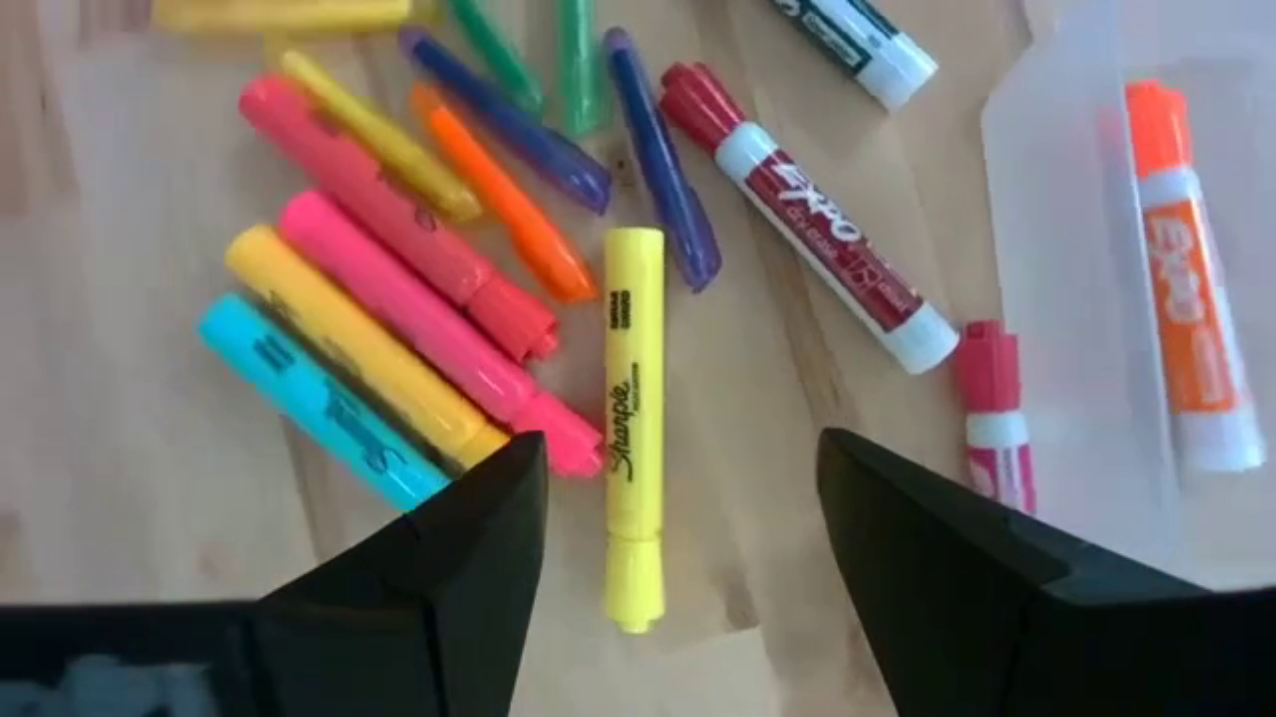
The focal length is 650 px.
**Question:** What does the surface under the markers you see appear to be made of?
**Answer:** Light-coloured wood

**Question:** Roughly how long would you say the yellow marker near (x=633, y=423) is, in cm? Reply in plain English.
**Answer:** The overall length of the yellow marker near (x=633, y=423) works out to 12.0 cm.

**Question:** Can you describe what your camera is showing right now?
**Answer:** Colourful highlighters and dry erase markers are spread over a wooden surface, with a translucent container on the right and two dark gripper fingers reaching in from the bottom.

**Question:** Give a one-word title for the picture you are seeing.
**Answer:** Markers

